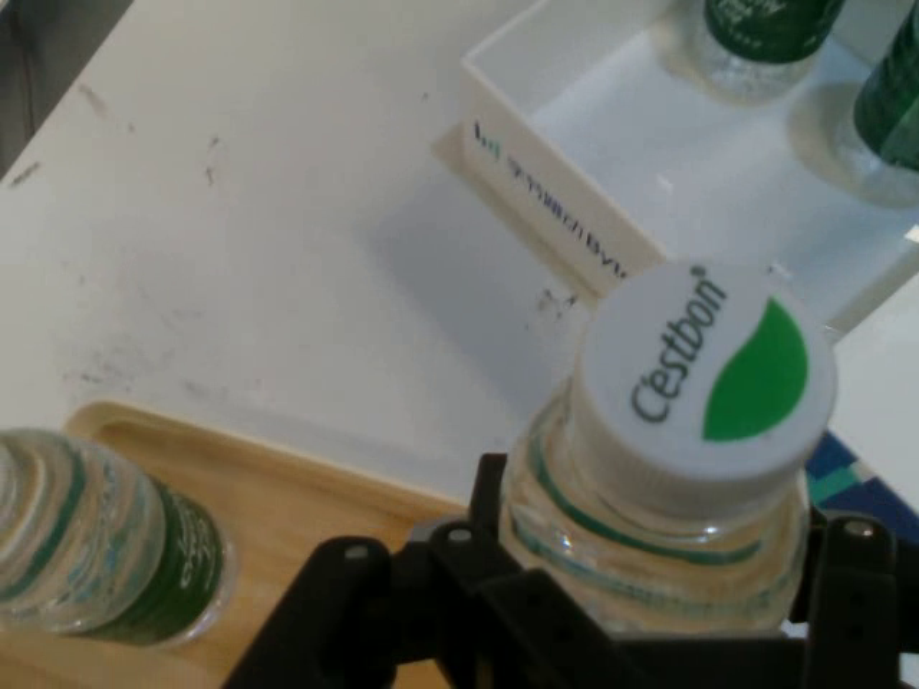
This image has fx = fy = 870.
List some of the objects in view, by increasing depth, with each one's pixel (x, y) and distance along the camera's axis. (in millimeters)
- wooden tray: [276, 507]; 393 mm
- white box: [595, 121]; 454 mm

